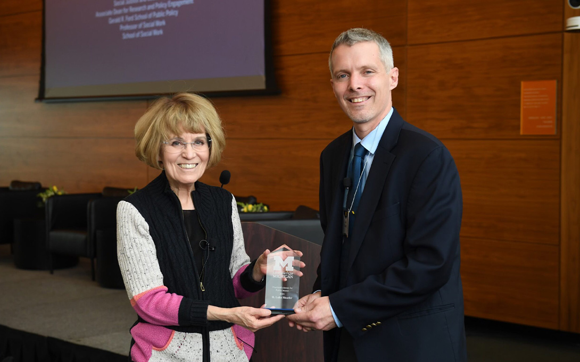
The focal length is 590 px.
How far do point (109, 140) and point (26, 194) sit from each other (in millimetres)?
1295

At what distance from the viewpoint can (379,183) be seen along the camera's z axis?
5.16 feet

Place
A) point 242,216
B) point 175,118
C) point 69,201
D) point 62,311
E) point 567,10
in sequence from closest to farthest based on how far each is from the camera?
point 175,118
point 242,216
point 567,10
point 62,311
point 69,201

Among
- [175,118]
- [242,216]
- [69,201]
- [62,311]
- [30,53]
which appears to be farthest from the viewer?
[30,53]

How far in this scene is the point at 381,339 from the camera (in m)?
1.58

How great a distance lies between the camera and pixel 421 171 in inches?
59.8

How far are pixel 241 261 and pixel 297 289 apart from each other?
28cm

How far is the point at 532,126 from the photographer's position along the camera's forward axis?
4391 millimetres

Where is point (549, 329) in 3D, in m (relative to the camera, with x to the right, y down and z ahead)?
(2.00, 1.14, 4.54)

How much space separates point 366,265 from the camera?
158 cm

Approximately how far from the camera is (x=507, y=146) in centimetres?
451

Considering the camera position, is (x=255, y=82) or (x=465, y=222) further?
(x=255, y=82)

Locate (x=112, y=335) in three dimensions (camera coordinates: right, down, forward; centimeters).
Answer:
(-134, 116, 444)

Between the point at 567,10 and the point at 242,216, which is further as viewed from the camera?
the point at 567,10

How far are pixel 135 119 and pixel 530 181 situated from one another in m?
4.60

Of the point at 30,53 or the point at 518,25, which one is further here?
the point at 30,53

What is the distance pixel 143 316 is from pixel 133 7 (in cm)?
586

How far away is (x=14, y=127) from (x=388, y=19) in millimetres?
6052

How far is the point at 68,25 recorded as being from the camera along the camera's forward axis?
25.1 ft

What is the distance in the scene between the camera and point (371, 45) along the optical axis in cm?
164

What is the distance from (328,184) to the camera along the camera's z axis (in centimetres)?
184

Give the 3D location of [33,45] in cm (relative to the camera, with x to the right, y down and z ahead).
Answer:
(-358, -189, 823)

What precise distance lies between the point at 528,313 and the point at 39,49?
7018 mm
